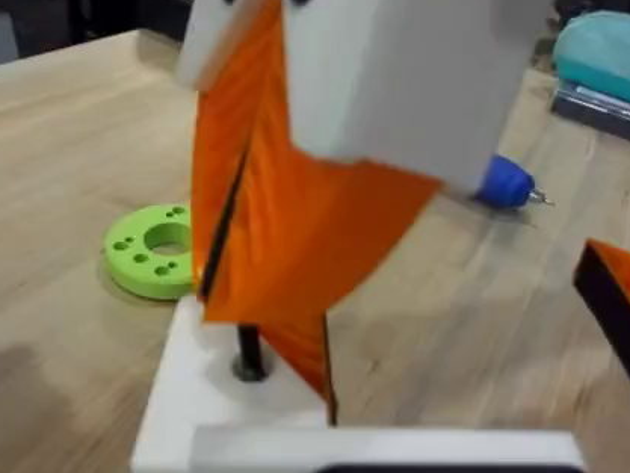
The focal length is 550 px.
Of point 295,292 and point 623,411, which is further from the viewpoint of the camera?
point 623,411

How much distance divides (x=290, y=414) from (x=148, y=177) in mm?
422

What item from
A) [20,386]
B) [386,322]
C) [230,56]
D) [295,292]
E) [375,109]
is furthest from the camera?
[386,322]

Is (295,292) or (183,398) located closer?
(183,398)

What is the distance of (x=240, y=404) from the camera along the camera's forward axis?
103 mm

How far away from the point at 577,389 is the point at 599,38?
1.851ft

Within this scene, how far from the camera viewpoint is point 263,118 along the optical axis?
0.130 metres

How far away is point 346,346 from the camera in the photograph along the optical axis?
370 millimetres

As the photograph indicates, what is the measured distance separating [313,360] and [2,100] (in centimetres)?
56.2

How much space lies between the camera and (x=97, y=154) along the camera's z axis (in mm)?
506

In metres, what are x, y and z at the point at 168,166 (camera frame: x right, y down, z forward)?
(-0.134, -0.064, 0.507)

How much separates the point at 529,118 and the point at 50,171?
0.581 meters

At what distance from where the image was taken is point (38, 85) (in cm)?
59.2

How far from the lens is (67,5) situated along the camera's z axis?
3.009 meters

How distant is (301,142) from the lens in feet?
0.335

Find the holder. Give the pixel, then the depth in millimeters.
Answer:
(242, 410), 102 millimeters

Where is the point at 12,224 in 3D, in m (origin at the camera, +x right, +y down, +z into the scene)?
(-0.226, -0.009, 0.415)

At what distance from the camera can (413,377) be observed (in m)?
0.359
